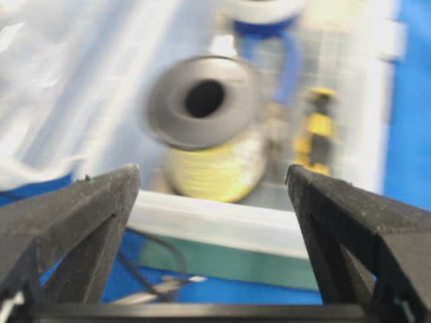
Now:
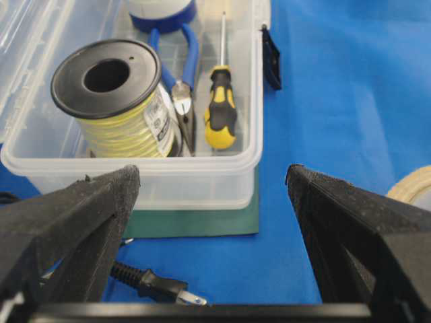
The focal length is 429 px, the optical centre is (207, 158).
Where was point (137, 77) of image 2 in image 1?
[235, 105]
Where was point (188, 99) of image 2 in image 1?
[282, 123]
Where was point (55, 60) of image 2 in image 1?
[145, 65]
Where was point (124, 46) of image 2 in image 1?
[223, 65]
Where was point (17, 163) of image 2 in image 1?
hidden
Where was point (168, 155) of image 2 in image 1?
[252, 187]
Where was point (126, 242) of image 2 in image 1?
[197, 277]
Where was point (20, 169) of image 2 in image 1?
hidden
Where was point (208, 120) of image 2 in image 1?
[304, 154]
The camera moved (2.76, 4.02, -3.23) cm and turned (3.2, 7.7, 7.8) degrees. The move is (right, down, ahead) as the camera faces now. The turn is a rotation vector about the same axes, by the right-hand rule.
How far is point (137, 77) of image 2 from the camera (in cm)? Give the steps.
In image 1: (235, 105)
Lens distortion: small
Without the rotation = (235, 105) rotated by (-3.2, -7.7, -7.8) degrees = (172, 130)
Shift in y = 130 − 77 = 53 px
Pixels from centre = 130 − 158 = -28 px
Depth = (focal length × move down − pixels from centre × move ahead) ÷ shift = (429 × 4.02 − (-28) × (-3.23)) ÷ 53 = (1724.58 − 90.44) ÷ 53 = 1634.14 ÷ 53 = 30.8 cm
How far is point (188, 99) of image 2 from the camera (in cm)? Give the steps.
In image 1: (282, 123)
Lens distortion: small
Without the rotation = (282, 123) rotated by (-3.2, -7.7, -7.8) degrees = (220, 142)
Shift in y = 142 − 99 = 43 px
Pixels from centre = 142 − 158 = -16 px
Depth = (focal length × move down − pixels from centre × move ahead) ÷ shift = (429 × 4.02 − (-16) × (-3.23)) ÷ 43 = (1724.58 − 51.68) ÷ 43 = 1672.9 ÷ 43 = 38.9 cm
